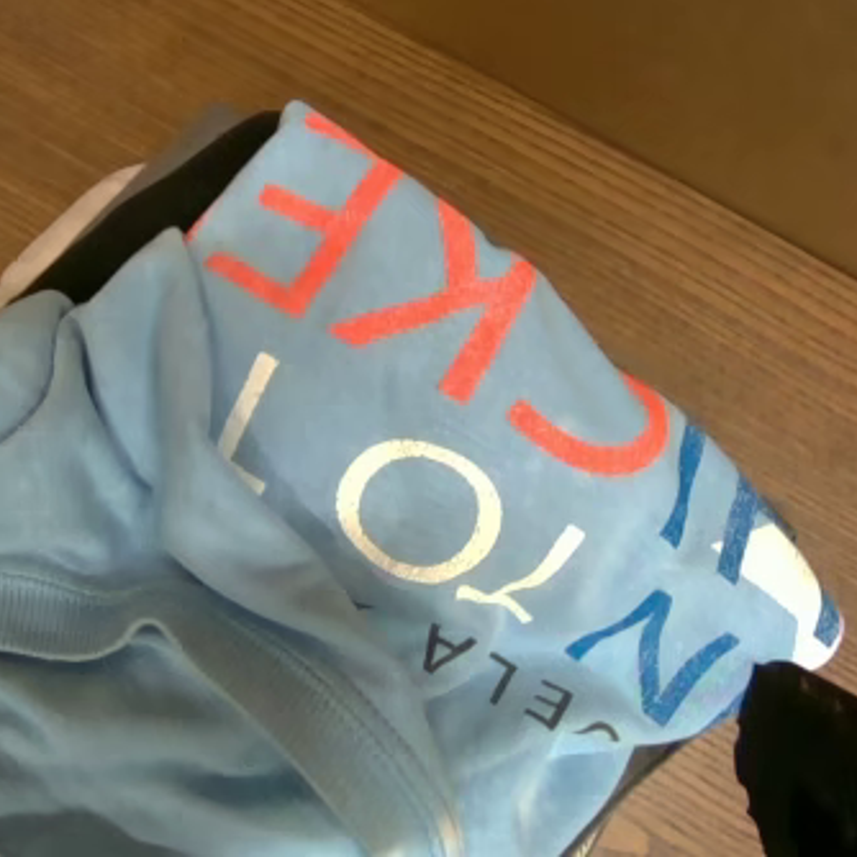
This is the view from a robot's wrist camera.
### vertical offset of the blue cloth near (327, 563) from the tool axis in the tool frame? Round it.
5 cm down

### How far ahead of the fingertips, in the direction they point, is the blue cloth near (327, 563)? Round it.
9 cm

